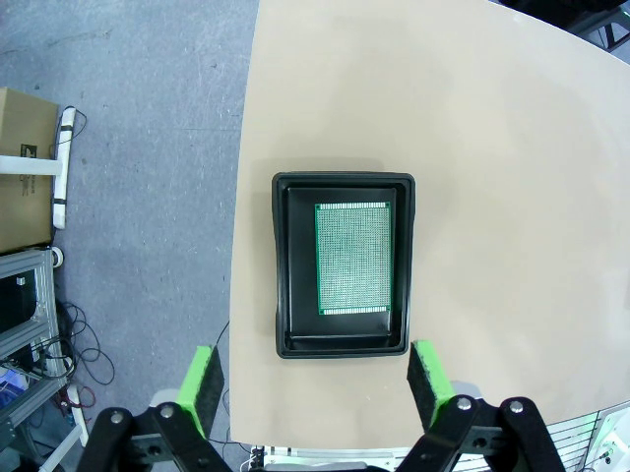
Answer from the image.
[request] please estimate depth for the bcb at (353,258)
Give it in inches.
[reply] Depth: 14.6 in.
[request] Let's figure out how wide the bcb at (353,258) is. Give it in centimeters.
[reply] Probably around 7.9 cm.
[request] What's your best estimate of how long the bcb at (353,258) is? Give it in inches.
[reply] Best guess, 4.7 in.
